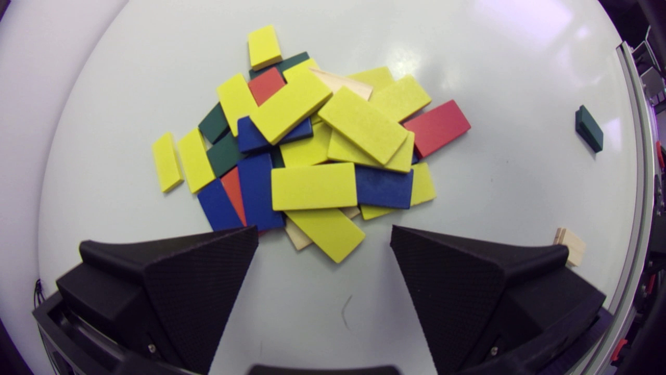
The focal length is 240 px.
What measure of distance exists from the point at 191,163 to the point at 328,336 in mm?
140

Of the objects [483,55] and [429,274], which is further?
[483,55]

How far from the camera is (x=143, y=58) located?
183mm

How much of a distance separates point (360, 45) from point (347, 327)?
0.589ft

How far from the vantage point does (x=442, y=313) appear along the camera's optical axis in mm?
61

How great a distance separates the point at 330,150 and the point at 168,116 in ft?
0.46

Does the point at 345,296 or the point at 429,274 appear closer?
the point at 429,274

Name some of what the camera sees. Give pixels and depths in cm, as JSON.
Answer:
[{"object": "yellow brick", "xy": [325, 234], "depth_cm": 11.7}, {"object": "blue brick", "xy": [255, 190], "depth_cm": 12.5}]

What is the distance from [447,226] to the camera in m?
0.12

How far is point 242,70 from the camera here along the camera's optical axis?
6.08 inches

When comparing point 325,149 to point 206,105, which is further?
point 206,105

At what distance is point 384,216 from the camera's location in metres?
0.12

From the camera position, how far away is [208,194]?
135 mm

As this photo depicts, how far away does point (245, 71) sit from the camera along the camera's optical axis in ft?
0.50

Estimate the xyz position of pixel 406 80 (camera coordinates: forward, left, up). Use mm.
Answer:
(124, -49, 52)

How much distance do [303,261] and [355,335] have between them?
56 millimetres

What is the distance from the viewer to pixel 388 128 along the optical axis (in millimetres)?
109

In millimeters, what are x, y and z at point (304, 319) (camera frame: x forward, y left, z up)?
(119, 11, -88)
